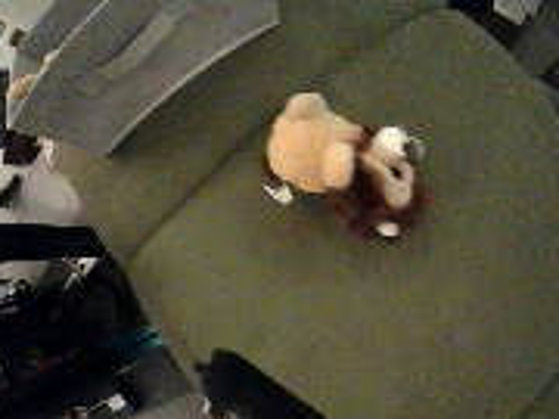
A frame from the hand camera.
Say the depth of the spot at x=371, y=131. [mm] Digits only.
208

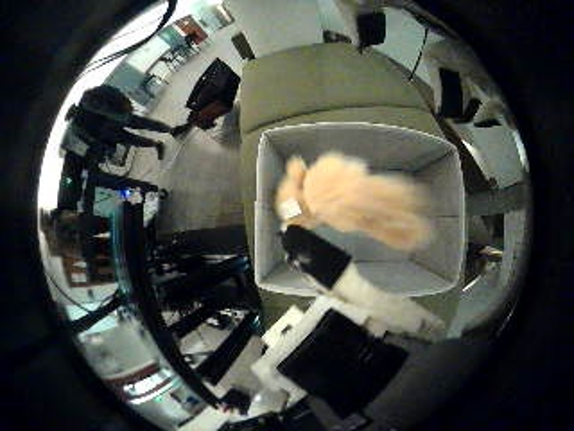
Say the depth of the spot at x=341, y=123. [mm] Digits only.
163

